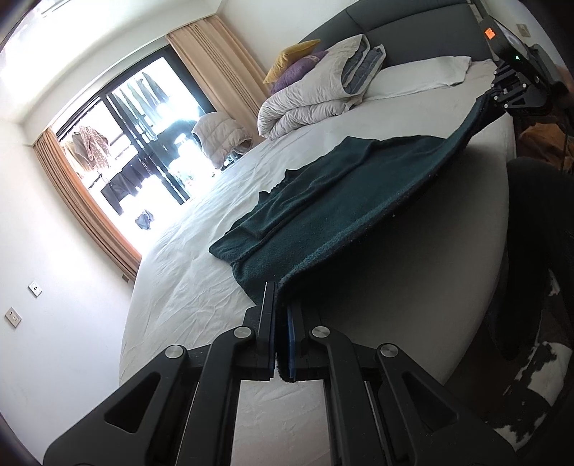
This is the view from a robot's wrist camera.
Is the spot at column 405, row 283 nearer than 30 cm to the camera or not? Answer in JSON.
=> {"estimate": true}
Estimate the distance that separates the spot at column 405, row 283 and the spot at column 148, row 289. (in centimetres) Answer in JSON.
=> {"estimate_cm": 71.1}
The spot at column 148, row 289 — depth, in centimetres? Answer in JSON.
=> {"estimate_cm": 60.5}
